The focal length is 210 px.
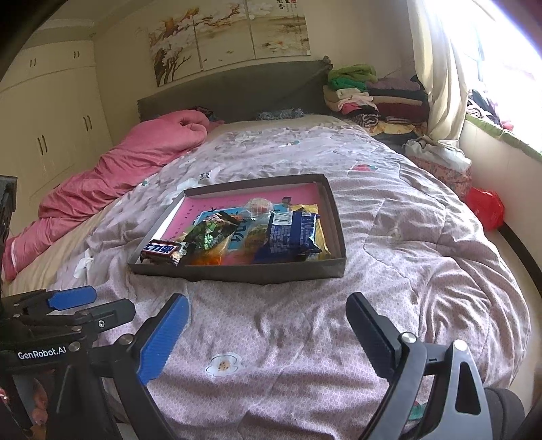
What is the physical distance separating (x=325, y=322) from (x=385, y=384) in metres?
0.088

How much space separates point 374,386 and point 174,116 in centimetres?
141.6

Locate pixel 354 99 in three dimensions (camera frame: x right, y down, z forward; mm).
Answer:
(691, -1111, 1307)

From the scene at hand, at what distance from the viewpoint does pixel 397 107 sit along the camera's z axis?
48.46 inches

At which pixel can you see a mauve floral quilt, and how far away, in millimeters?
[389,257], 245 millimeters

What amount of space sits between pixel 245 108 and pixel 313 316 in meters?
2.115

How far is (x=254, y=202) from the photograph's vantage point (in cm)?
30.6

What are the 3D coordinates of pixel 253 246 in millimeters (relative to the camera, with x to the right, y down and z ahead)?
(-18, 12, 252)

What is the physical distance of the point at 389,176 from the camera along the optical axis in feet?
1.336

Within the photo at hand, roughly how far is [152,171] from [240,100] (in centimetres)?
149.5

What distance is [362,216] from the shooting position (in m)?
0.302

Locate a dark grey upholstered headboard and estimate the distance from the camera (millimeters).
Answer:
[236,91], 1711 millimeters

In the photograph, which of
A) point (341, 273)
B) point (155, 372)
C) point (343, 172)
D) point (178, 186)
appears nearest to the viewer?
point (155, 372)

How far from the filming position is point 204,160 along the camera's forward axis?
26.44 inches

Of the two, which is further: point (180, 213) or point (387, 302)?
point (180, 213)

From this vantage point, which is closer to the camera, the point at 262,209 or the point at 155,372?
the point at 155,372

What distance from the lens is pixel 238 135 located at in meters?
0.951

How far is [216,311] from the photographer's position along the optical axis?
219 mm

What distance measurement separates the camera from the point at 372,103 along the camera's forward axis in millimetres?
1283
